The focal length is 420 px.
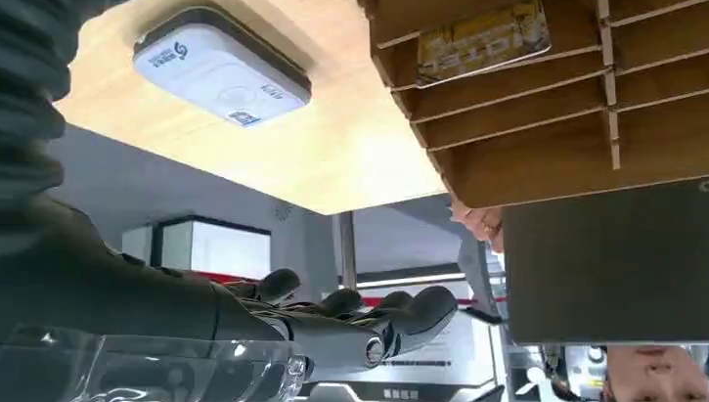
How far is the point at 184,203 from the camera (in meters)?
3.237

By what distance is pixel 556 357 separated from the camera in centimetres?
206.8

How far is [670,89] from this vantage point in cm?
20.9

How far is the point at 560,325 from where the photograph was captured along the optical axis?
31.5 centimetres

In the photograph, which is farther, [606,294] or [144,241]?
[144,241]

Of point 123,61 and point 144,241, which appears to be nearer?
point 123,61

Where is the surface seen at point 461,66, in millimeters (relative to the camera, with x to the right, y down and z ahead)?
(45, -57, 178)

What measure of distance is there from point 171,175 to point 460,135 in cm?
271.2

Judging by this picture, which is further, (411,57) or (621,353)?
(621,353)

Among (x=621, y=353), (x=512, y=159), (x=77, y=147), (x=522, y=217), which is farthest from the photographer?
(x=77, y=147)

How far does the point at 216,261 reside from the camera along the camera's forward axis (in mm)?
3652

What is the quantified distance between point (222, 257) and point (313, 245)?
7.661 feet

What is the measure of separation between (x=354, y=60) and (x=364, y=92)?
2.07 inches

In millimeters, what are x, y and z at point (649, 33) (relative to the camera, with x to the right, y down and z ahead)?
(139, -79, 198)

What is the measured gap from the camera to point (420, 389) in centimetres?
690.4

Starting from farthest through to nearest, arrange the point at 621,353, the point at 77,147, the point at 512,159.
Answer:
1. the point at 77,147
2. the point at 621,353
3. the point at 512,159

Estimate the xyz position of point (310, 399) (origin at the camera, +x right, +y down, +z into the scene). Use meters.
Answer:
(-0.766, 3.442, 7.340)

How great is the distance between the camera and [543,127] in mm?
285

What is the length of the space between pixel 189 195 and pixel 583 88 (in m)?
3.114

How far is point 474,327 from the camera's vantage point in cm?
686.0

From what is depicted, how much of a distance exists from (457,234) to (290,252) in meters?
3.483

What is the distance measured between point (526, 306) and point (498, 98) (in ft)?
0.603

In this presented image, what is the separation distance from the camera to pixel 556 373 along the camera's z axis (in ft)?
6.725
